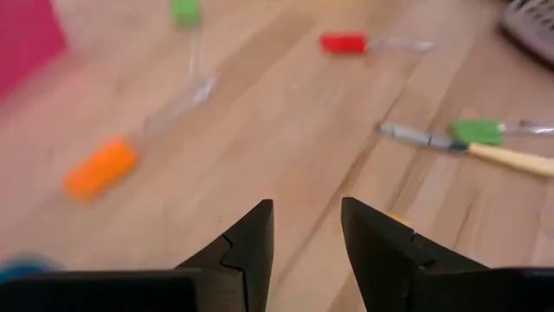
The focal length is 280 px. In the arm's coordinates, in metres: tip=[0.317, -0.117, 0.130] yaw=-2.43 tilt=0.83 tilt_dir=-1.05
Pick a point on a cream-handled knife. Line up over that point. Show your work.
Cream-handled knife: at (533, 164)
Where the gripper would land: (258, 256)
Gap right in the image ≈ 0.298 m
Gap up in the image ≈ 0.098 m
Image right, in the arm's axes = (cos(yaw), sin(yaw)) = (cos(-2.43), sin(-2.43)) = (-0.757, -0.653)
Image up, in the arm's axes = (-sin(yaw), cos(yaw)) = (0.653, -0.757)
Move = gap right × image right + gap up × image up = 0.298 × (-0.757, -0.653) + 0.098 × (0.653, -0.757) = (-0.162, -0.269) m
New position = tip + move = (0.317, -0.117) + (-0.162, -0.269) = (0.155, -0.386) m
Distance to move = √((-0.162)² + (-0.269)²) = 0.314 m
Lined up before the move (within 0.02 m)? 0.314 ≥ 0.02, so no
